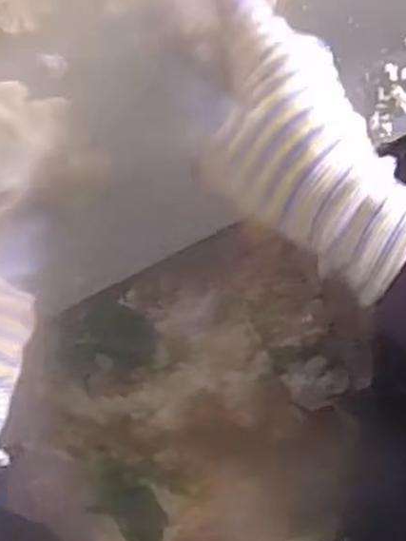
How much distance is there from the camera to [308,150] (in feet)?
0.941

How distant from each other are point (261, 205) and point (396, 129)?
110 mm

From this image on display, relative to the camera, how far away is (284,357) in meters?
0.577

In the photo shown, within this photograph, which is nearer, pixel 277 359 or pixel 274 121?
pixel 274 121

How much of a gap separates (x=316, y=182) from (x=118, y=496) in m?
0.369

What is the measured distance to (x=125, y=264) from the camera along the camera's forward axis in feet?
1.230

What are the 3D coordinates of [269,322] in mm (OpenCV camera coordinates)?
(52, 40, 587)

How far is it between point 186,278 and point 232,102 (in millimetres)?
326

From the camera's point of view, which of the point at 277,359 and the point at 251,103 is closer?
the point at 251,103

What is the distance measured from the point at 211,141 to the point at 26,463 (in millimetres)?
394

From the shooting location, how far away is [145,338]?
0.605 metres

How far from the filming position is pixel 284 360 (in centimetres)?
57.6

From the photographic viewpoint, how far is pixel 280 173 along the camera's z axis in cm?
29.2

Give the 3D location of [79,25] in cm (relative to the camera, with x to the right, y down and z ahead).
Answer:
(-6.0, -12.0, 37.5)

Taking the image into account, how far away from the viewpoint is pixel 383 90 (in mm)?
371

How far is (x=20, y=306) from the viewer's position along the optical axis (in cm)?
29.8

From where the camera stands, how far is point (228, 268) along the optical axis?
23.79 inches

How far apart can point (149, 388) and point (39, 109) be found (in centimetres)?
30.6

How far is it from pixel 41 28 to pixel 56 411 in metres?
0.344

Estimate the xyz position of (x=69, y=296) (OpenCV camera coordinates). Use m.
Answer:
(-0.062, 0.012, 0.363)
